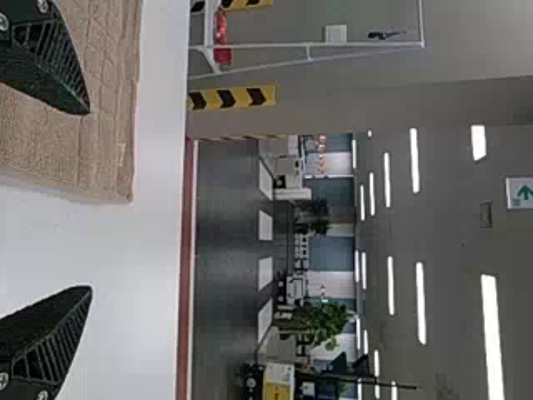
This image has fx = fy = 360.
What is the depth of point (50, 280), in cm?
32.9
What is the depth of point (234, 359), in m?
4.743
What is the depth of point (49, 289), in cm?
32.6
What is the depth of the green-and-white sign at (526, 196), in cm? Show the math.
Real size: about 23.3 cm
Opposite edges: (526, 177), (526, 209)
Size in pixels = 209 - 177 = 32 px
Distance = focal length * real size / size in pixels = 360 * 23.3 / 32 = 262.1 cm
